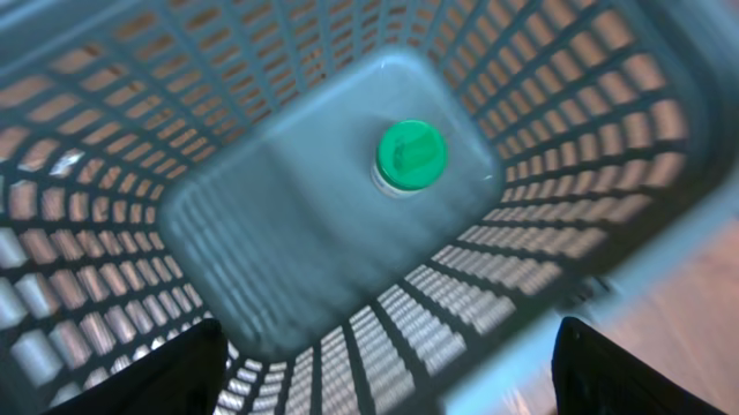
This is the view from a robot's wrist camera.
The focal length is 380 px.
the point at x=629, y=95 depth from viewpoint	10 inches
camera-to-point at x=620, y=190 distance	10 inches
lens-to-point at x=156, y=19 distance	9 inches
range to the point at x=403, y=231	17 inches
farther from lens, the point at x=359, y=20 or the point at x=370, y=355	The point at x=359, y=20
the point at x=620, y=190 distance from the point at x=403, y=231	9 inches
